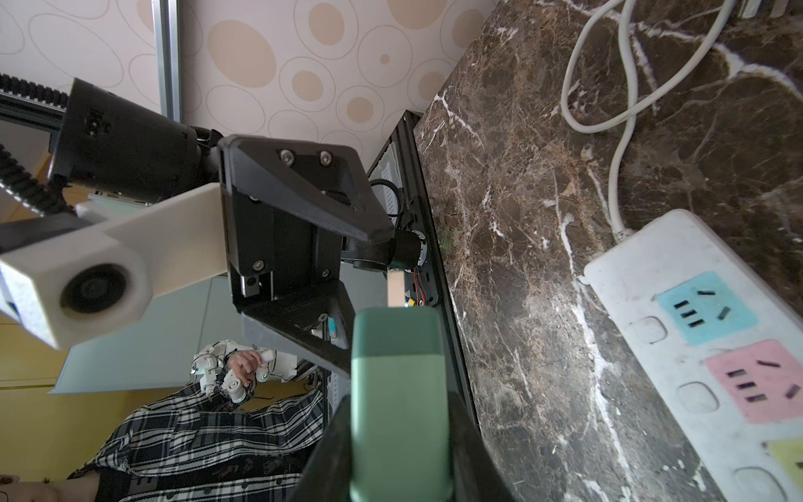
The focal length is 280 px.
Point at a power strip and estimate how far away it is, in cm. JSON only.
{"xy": [712, 333], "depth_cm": 17.4}
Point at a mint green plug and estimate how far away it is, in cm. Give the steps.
Position in the image: (400, 410)
Opposite edges: (351, 404), (447, 404)
Size in the image = 447 - 351 = 96 px
Real size ≈ 2.6 cm
Distance from the camera = focal length · real size / size in the image = 280 · 2.6 / 96 = 7.6 cm
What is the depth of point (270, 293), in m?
0.179
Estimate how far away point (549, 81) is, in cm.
33.1
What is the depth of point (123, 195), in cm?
17.5
